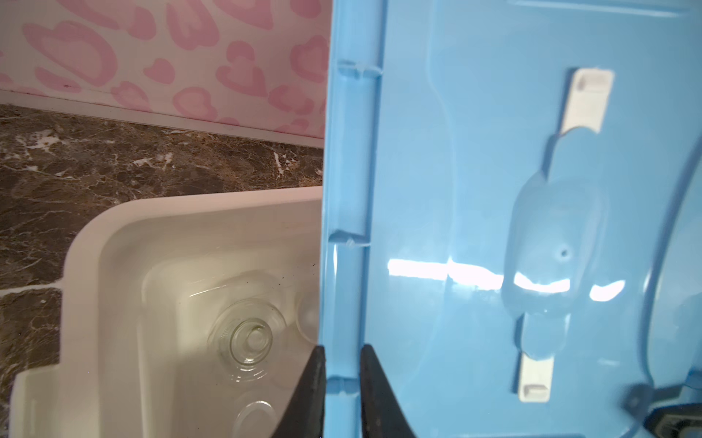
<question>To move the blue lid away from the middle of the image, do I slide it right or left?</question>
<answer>Right</answer>
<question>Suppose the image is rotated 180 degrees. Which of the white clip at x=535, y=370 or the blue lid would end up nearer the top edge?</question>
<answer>The white clip</answer>
